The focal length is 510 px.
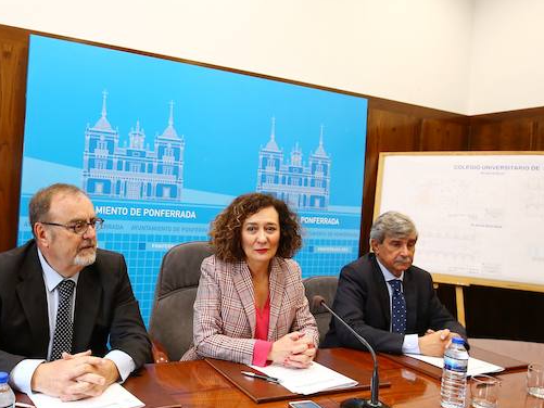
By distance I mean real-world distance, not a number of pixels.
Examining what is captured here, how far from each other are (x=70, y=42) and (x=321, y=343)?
227 centimetres

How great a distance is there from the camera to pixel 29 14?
2967 mm

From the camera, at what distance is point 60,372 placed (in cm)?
126

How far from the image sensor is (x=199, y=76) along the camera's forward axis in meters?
3.54

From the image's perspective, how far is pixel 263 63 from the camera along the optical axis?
3910 mm

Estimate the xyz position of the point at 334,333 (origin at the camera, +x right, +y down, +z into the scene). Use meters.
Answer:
(0.26, 0.56, 2.26)

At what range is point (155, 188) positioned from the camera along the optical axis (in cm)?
340

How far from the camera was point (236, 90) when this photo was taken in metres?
3.72

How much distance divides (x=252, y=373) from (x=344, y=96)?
3.10 metres

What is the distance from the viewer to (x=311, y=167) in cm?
415

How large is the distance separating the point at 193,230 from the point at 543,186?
2.46 meters

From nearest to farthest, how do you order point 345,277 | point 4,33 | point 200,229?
point 345,277 < point 4,33 < point 200,229

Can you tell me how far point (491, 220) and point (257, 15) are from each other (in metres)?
2.28

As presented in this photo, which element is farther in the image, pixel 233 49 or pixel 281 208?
pixel 233 49

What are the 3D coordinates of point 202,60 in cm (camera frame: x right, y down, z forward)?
(-50, -103, 362)

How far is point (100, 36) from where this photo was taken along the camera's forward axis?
321cm

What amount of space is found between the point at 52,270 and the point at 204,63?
2.29 meters

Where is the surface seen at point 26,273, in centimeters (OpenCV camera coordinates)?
(-81, 23, 162)

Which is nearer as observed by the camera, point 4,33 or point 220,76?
point 4,33

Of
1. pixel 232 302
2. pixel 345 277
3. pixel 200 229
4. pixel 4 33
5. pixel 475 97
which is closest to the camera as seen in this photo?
pixel 232 302

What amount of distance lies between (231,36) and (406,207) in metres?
1.90

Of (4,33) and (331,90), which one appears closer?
(4,33)

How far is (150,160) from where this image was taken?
11.0 feet
